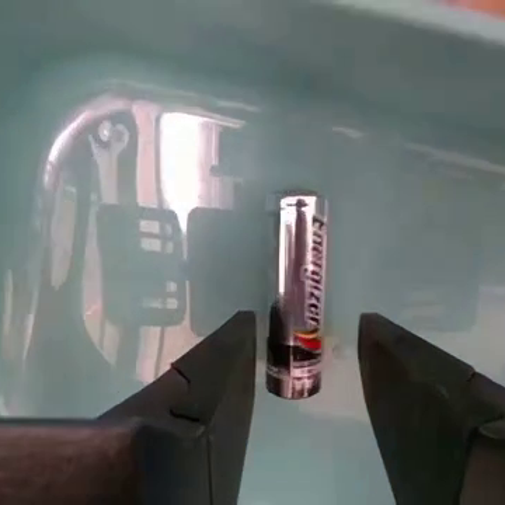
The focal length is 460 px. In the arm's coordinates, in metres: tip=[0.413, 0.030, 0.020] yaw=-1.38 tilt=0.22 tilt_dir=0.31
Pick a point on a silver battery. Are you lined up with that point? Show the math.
Silver battery: at (295, 293)
Where the gripper would land: (311, 334)
Offset right in the picture ~ -0.004 m
Offset up in the picture ~ 0.010 m
Picture right, in the arm's axes = (cos(yaw), sin(yaw)) = (cos(-1.38), sin(-1.38)) = (0.190, -0.982)
Picture up, in the arm's axes = (-sin(yaw), cos(yaw)) = (0.982, 0.190)
Move = offset right * picture right + offset up * picture up = -0.004 * (0.190, -0.982) + 0.010 * (0.982, 0.190) = (0.009, 0.006) m
Goal = tip + move = (0.413, 0.030) + (0.009, 0.006) = (0.422, 0.036) m
Length of the move = sqrt(0.009**2 + 0.006**2) = 0.011 m
Lined up (within 0.02 m)? 0.011 < 0.02, so yes
